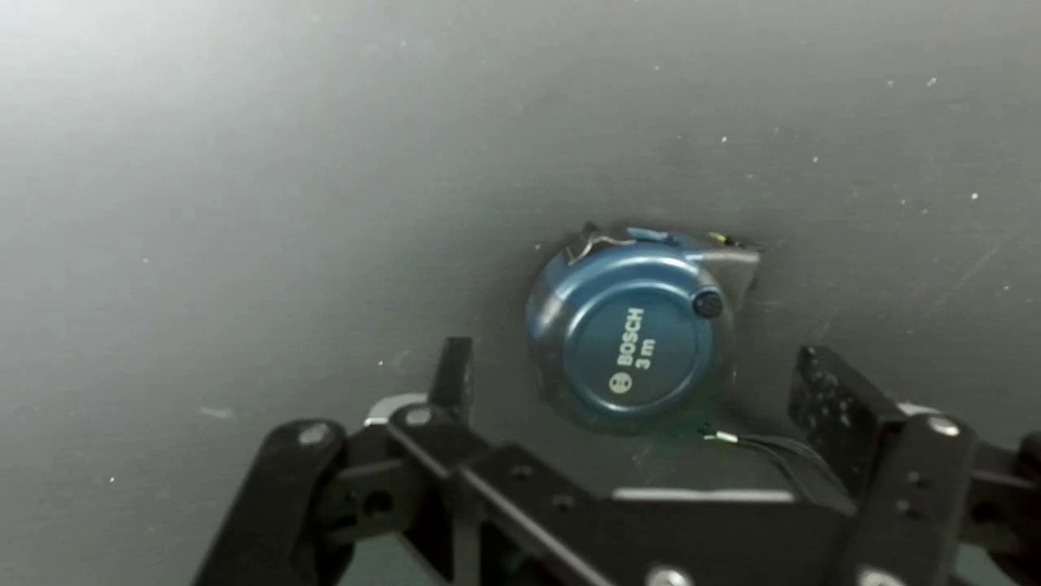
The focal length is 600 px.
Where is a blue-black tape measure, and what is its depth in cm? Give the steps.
Position in the image: (638, 291)
Edge pixels: (530, 297), (731, 352)
Apparent size = √((731 - 530)² + (352 - 297)²) = 208 px
Actual size ≈ 6.1 cm
Distance from the camera = focal length · actual size / apparent size = 600 · 6.1 / 208 = 17.6 cm
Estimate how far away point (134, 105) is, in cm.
17.9
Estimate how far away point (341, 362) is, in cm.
20.9
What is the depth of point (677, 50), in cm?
17.4
